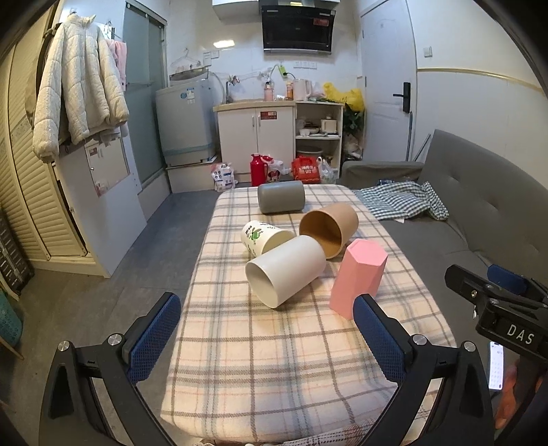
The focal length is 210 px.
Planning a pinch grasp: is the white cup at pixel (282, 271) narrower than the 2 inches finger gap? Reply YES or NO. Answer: NO
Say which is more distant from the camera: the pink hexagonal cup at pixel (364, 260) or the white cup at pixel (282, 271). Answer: The white cup.
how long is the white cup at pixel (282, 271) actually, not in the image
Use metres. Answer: 0.119 metres, roughly.
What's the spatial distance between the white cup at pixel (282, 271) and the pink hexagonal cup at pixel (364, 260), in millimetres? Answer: 100 millimetres
